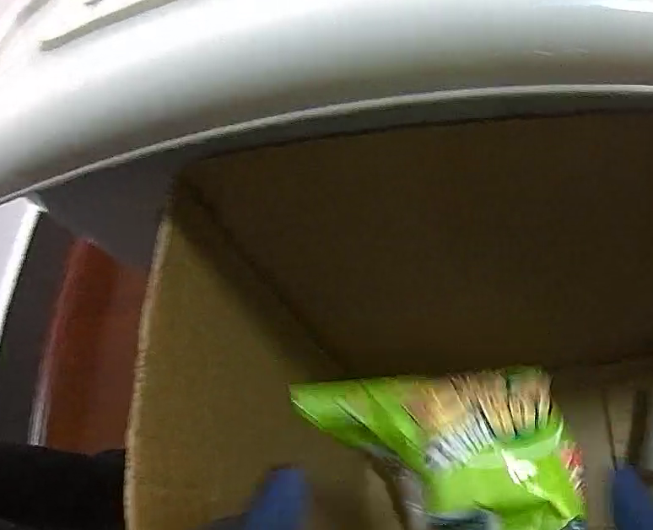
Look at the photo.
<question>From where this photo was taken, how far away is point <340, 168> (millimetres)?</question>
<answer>It's roughly 186 mm from the lens.</answer>
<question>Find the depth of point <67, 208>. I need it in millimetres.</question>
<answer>About 222 mm from the camera.</answer>
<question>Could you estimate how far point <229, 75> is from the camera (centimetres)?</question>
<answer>Roughly 13.6 cm.</answer>
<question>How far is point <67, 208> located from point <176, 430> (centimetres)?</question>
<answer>approx 12.4 cm</answer>
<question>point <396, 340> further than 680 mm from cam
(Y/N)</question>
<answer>N</answer>
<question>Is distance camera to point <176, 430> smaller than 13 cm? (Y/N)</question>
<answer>N</answer>
